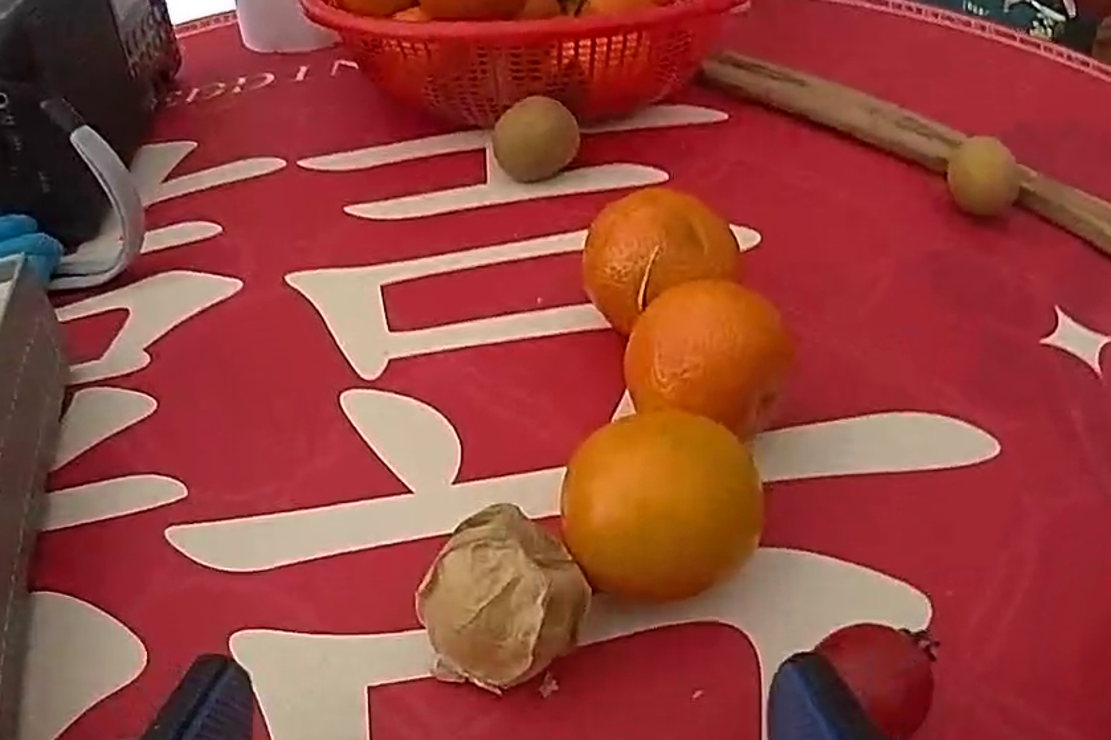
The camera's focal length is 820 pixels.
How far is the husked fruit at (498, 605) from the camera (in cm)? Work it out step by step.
Real size: about 2.6 cm
Endpoints: (436, 557), (564, 656)
Size in pixels = sqrt((564 - 436)^2 + (656 - 557)^2) = 162 px
Depth = focal length * real size / size in pixels = 820 * 2.6 / 162 = 13.2 cm
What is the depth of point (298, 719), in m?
0.140
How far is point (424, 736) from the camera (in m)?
0.136
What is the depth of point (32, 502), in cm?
16.7
